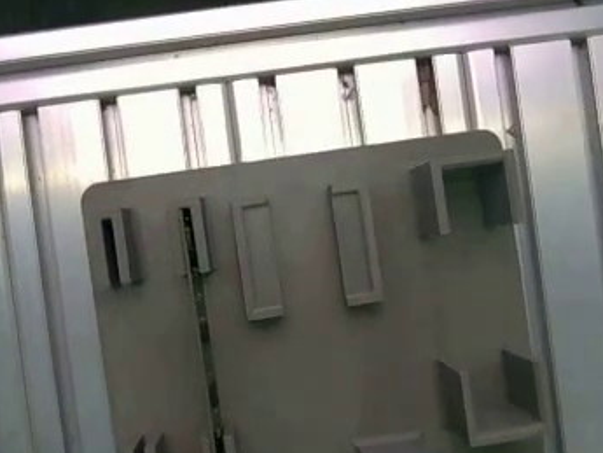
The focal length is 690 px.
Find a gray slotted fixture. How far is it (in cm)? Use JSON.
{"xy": [364, 296], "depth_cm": 32.5}
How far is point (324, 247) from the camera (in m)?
0.335
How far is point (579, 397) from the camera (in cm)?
34.4
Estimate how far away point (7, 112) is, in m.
0.344
